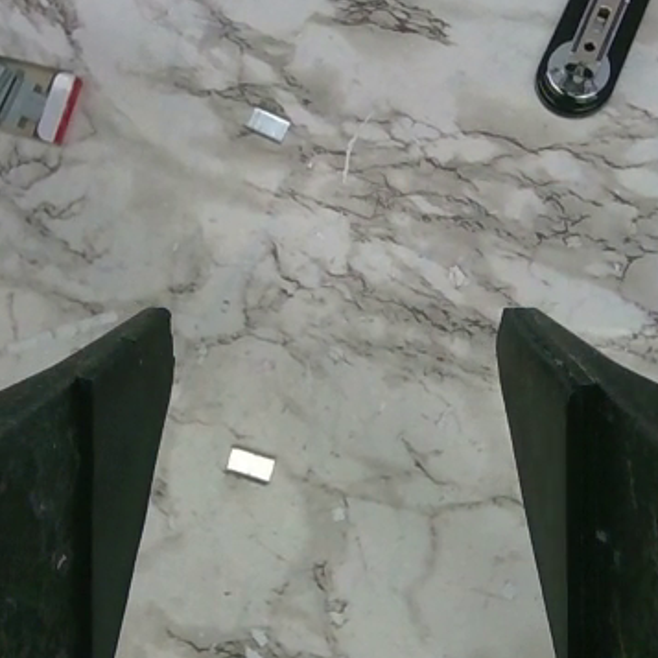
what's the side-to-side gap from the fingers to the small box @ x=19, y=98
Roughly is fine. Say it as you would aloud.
left: eighteen centimetres
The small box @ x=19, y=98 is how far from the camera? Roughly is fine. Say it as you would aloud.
thirty-nine centimetres
